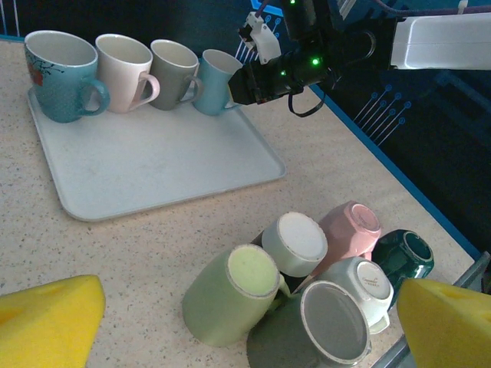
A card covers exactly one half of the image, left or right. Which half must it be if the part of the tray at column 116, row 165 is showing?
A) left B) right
B)

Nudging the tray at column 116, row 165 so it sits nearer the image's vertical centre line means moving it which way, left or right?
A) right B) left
A)

